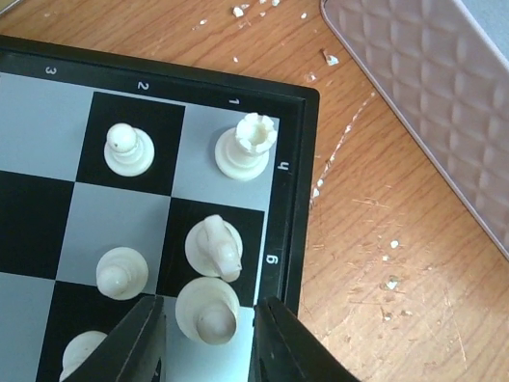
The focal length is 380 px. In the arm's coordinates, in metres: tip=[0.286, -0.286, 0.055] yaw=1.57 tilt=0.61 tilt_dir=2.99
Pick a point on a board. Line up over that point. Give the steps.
Board: at (13, 204)
Going straight down, the gripper lands at: (210, 322)
Offset right in the picture ≈ -0.061 m
Offset up in the picture ≈ 0.032 m
Picture right, in the arm's axes = (cos(yaw), sin(yaw)) = (cos(1.57), sin(1.57)) = (0.001, 1.000)
Picture up, in the arm's axes = (-sin(yaw), cos(yaw)) = (-1.000, 0.001)
Move = offset right · picture right + offset up · picture up = -0.061 · (0.001, 1.000) + 0.032 · (-1.000, 0.001) = (-0.032, -0.061) m
New position = tip + move = (0.286, -0.286) + (-0.032, -0.061) = (0.254, -0.347) m
Length of the move = √((-0.032)² + (-0.061)²) = 0.069 m
Already lined up (within 0.02 m)? 0.069 ≥ 0.02, so no
